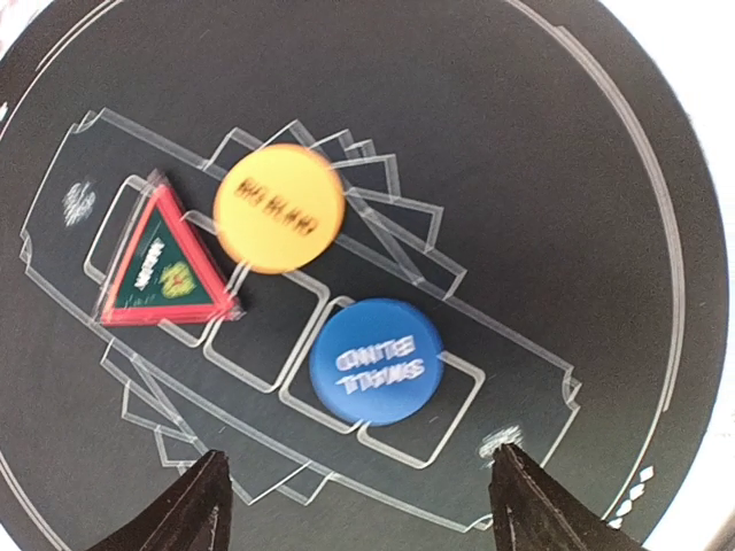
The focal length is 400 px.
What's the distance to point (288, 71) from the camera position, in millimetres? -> Close to 154 millimetres.
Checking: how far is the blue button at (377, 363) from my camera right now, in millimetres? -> Depth: 148 millimetres.
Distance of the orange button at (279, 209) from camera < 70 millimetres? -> No
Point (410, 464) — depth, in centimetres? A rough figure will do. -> Around 15 centimetres.
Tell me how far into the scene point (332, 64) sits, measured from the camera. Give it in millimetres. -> Somewhere near 154 millimetres.
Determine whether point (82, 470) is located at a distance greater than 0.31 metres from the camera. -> No
